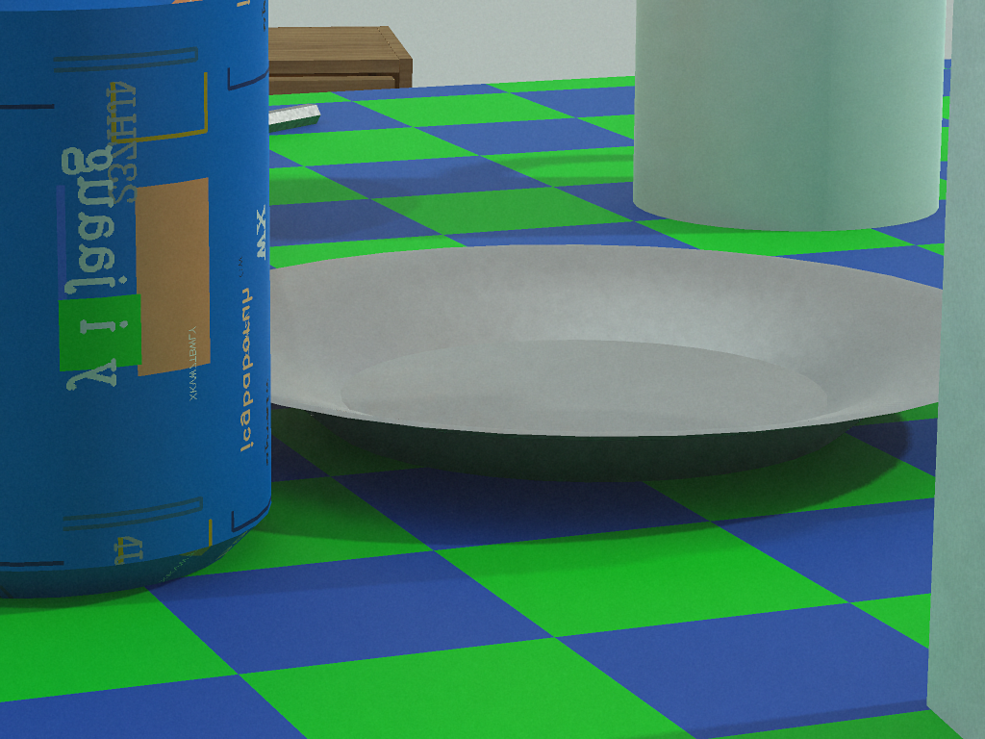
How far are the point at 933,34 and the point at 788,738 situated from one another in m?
0.380

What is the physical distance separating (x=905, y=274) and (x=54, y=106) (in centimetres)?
30.2

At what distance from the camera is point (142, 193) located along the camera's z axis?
1.674 ft

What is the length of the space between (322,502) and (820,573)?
87mm

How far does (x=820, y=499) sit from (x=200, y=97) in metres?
0.133

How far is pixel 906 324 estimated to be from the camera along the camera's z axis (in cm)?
65.5

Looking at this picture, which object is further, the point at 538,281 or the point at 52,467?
the point at 538,281

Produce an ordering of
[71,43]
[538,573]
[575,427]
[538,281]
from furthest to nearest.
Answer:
[538,281]
[575,427]
[538,573]
[71,43]

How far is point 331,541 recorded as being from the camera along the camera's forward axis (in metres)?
0.556

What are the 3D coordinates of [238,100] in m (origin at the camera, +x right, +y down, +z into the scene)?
(-0.038, -0.040, 0.522)

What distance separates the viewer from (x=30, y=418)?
0.512 meters

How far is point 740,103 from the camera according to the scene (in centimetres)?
80.6

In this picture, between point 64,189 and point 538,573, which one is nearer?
point 64,189

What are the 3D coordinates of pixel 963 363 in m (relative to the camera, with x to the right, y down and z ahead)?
(0.062, -0.001, 0.460)

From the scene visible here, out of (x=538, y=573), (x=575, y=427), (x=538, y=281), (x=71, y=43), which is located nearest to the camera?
(x=71, y=43)

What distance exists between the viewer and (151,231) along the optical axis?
512 mm

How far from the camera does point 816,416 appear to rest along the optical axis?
0.621 meters

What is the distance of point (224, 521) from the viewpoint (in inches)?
20.98

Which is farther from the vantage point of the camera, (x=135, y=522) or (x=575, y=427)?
(x=575, y=427)

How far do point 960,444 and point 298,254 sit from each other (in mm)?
335

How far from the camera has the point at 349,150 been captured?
91.2 cm

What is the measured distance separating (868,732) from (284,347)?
8.02 inches

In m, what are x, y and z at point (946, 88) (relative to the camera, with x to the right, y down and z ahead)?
(0.132, -0.082, 1.026)
